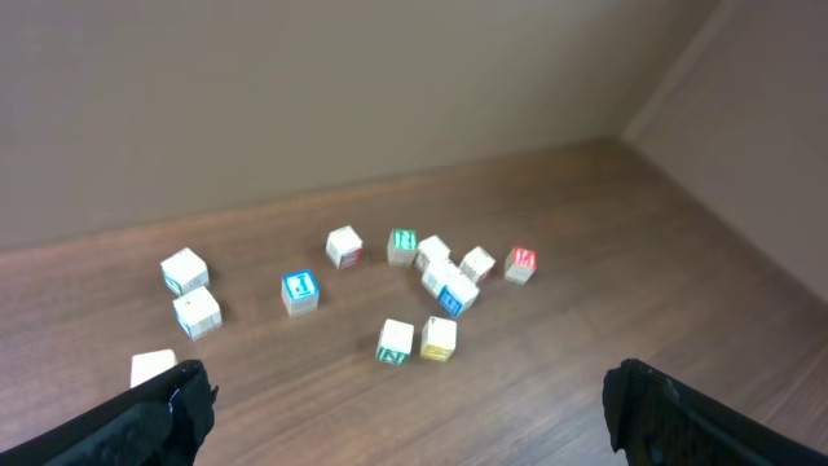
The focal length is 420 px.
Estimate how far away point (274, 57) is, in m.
0.400
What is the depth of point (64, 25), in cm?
30.1
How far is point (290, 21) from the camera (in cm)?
38.2
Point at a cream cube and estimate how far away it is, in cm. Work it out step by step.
Location: (183, 267)
Opposite edges: (164, 279), (205, 263)
Apparent size = sqrt((205 - 164)^2 + (279 - 263)^2) = 44 px
Real size: about 4.1 cm
Distance = focal length * real size / apparent size = 420 * 4.1 / 44 = 39.1 cm
